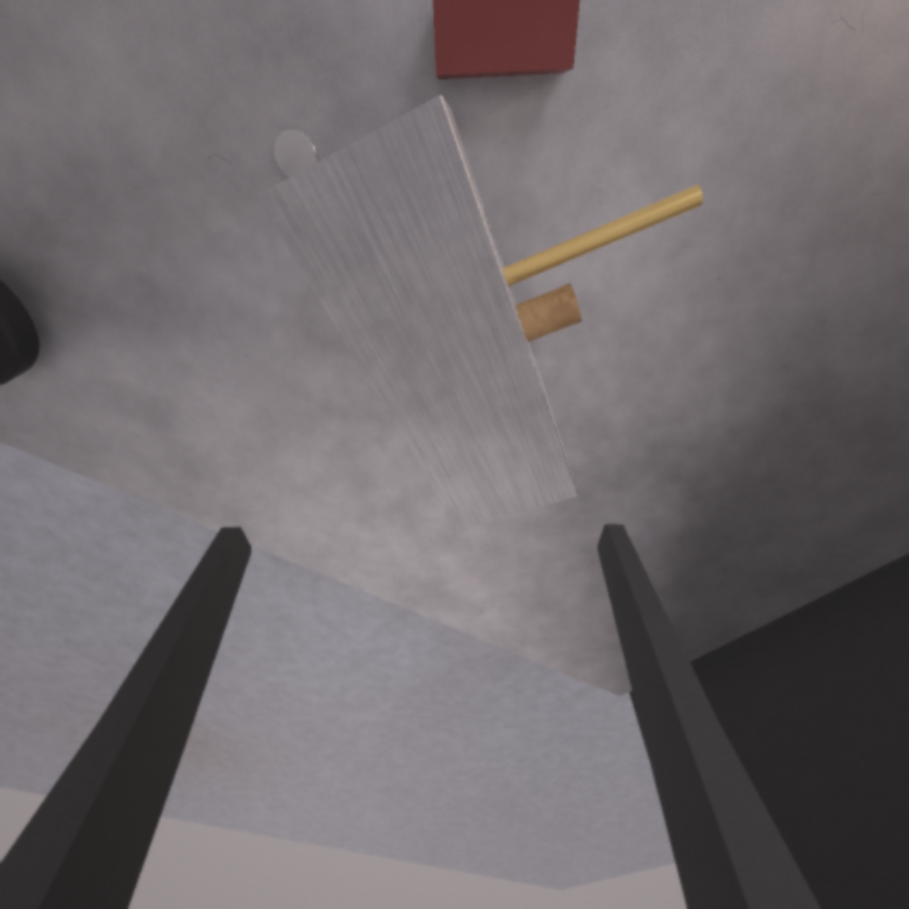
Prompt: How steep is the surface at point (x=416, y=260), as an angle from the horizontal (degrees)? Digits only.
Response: 0

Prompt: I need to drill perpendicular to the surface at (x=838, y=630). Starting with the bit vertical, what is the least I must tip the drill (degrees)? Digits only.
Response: 90

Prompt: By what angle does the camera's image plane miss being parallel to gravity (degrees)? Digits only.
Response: 53

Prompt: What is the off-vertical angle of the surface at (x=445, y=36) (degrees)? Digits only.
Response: 90

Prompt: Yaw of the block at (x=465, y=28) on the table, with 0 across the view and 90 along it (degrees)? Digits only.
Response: 2

